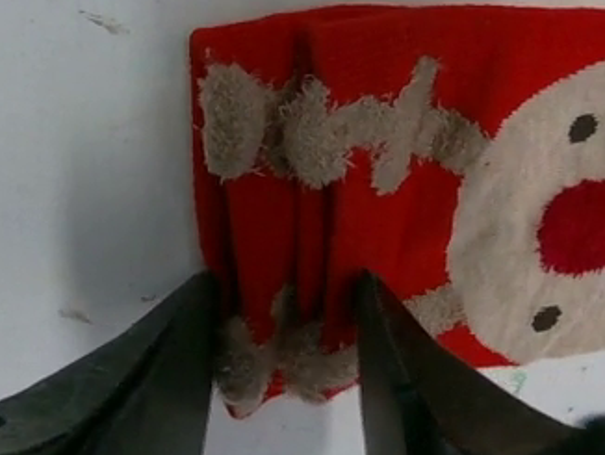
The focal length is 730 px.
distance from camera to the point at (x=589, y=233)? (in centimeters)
Approximately 15.6 cm
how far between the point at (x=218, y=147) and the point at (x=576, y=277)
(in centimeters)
Approximately 8.6 cm
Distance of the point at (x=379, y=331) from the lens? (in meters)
Approximately 0.115 m
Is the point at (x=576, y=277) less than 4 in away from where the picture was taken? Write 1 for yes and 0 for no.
0
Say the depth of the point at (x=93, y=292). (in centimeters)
Approximately 14.8 cm
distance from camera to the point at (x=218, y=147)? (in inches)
Approximately 5.2 in
